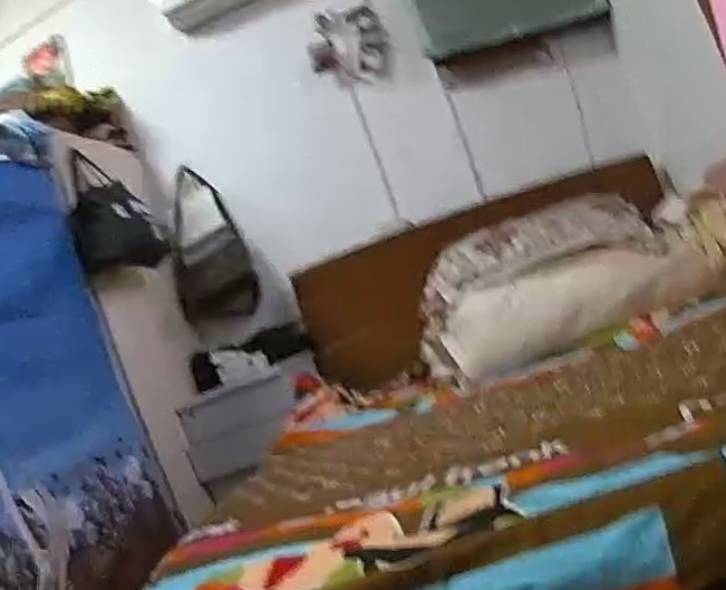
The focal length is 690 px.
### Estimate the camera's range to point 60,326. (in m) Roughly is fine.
1.7 m

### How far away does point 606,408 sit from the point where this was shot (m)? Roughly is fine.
1.1 m

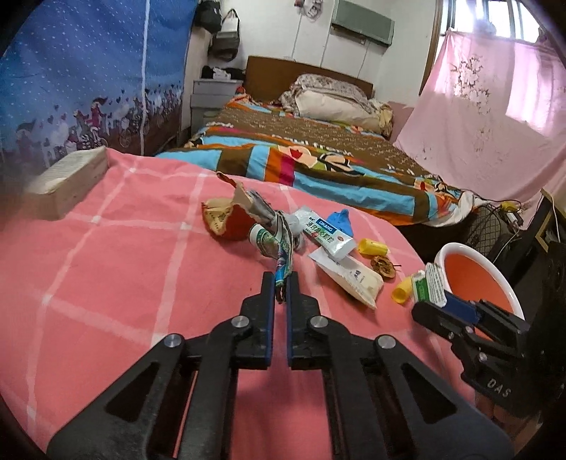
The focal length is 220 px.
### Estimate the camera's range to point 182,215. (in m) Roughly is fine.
0.2 m

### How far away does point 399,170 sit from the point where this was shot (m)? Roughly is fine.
0.9 m

